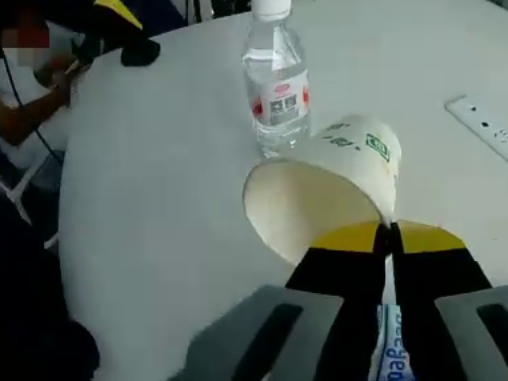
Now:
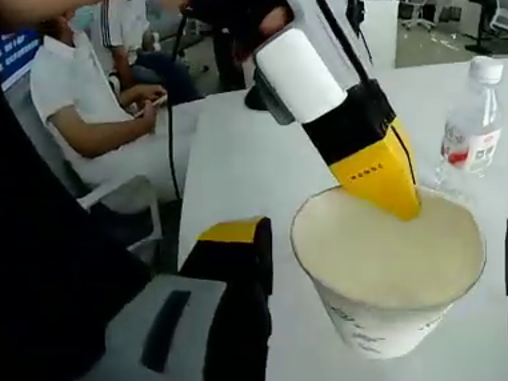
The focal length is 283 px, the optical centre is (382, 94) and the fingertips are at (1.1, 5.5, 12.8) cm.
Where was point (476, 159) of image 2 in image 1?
[274, 111]
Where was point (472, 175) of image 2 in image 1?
[279, 130]
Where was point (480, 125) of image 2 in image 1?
[269, 71]
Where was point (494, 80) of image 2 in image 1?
[279, 15]
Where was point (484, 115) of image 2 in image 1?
[273, 58]
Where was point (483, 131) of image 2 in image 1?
[274, 78]
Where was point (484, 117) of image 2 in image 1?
[273, 61]
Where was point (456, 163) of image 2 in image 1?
[258, 116]
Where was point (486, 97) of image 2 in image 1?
[274, 36]
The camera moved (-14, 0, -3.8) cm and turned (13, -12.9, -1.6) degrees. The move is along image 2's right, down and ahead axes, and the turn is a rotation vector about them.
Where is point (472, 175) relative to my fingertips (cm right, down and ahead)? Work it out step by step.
Same point in image 1: (279, 130)
Lens distortion: too large to triangulate
Depth ~ 29.1 cm
Right of the camera ~ 9.9 cm
Down from the camera ~ 8.9 cm
From the fingertips = (right, down, depth) - fingertips = (9.9, 8.9, 29.1) - (1.1, 5.5, 12.8) = (8.8, 3.4, 16.3) cm
Between the fingers? no
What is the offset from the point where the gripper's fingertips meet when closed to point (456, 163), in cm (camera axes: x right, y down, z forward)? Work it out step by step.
Same point in image 1: (258, 116)
Lens distortion: too large to triangulate
Depth ~ 29.1 cm
Right of the camera ~ 7.9 cm
Down from the camera ~ 7.5 cm
From the fingertips = (right, down, depth) - fingertips = (7.9, 7.5, 29.1) - (1.1, 5.5, 12.8) = (6.8, 2.0, 16.3) cm
Between the fingers? no
